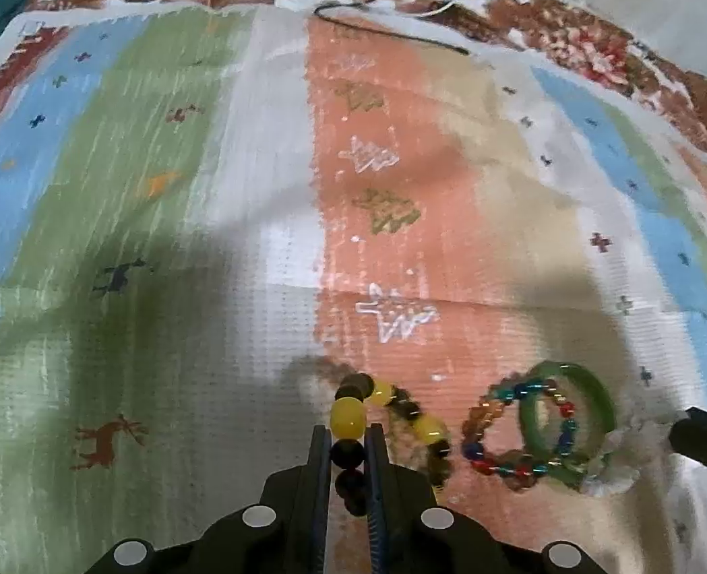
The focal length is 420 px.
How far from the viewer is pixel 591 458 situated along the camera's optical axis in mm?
198

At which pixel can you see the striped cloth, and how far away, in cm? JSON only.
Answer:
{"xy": [203, 163], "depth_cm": 24.9}

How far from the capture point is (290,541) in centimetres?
6.6

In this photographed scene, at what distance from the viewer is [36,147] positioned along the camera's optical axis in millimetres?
234

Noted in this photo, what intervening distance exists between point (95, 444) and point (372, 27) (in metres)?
0.484

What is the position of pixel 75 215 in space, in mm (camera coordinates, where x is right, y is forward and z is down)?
(-167, 208, -49)

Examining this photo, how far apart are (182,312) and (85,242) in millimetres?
81

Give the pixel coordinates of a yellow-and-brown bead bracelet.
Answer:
(398, 407)

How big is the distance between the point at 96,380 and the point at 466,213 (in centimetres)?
24.4

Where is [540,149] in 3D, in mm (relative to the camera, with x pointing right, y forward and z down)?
(185, 369, -141)

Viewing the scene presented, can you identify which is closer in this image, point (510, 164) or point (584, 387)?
point (584, 387)

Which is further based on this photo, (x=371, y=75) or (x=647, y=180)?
(x=647, y=180)

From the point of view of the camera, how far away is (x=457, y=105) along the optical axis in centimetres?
36.9

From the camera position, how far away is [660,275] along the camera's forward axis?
0.303 m

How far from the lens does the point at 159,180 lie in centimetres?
23.4

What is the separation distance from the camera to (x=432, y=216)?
26.3cm

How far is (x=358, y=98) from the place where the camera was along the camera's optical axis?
32.7cm

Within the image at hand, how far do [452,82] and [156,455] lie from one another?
42.0 centimetres

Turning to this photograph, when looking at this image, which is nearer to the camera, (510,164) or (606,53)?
(510,164)
